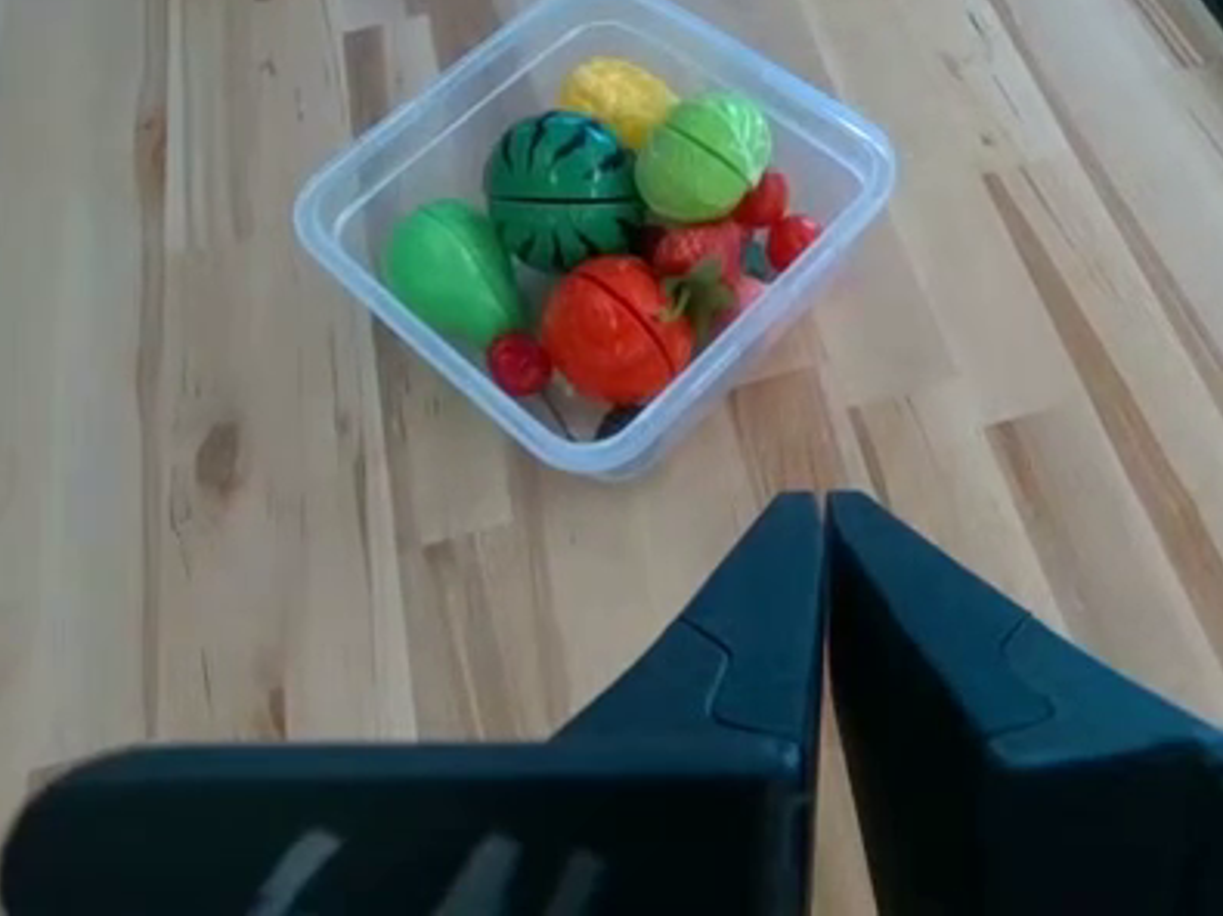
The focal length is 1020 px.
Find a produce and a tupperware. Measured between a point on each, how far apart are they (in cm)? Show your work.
Produce: at (608, 236), depth: about 37.1 cm
Tupperware: at (360, 171), depth: about 39.6 cm
Difference in the image plane: about 10.4 cm
Depth difference = 39.6 - 37.1 = 2.5 cm
Distance = sqrt(difference in the image plane^2 + depth difference^2) = sqrt(10.4^2 + 2.5^2) = 10.7 cm
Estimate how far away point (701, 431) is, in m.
0.388
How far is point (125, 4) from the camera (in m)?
0.511
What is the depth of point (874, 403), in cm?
39.0
